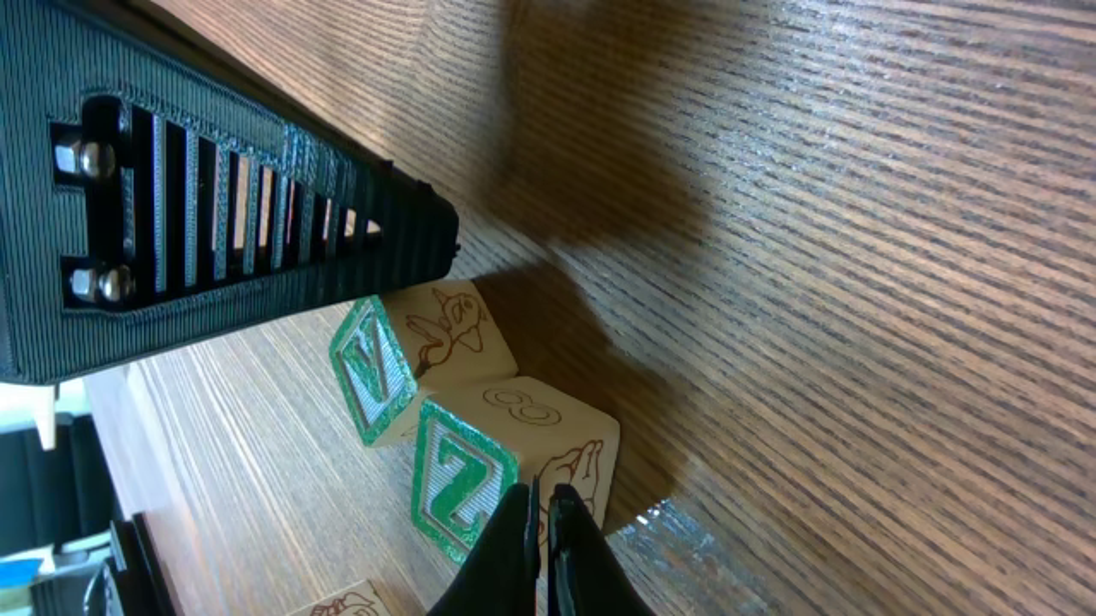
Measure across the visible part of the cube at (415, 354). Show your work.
True size ≈ 4.0 cm
Edges: (342, 390), (491, 319)
Size in the image = sqrt((491 - 342)^2 + (390 - 319)^2) = 165 px
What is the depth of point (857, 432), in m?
0.087
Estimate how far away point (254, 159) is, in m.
0.096
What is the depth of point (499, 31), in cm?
13.5
